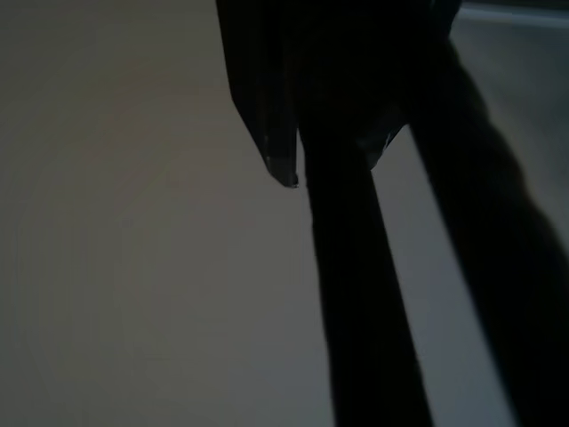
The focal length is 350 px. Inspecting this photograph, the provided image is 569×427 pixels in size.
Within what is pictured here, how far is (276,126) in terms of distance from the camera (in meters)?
0.077

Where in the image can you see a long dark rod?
[364, 294]

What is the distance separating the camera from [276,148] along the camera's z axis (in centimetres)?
8.2

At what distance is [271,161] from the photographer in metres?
0.088
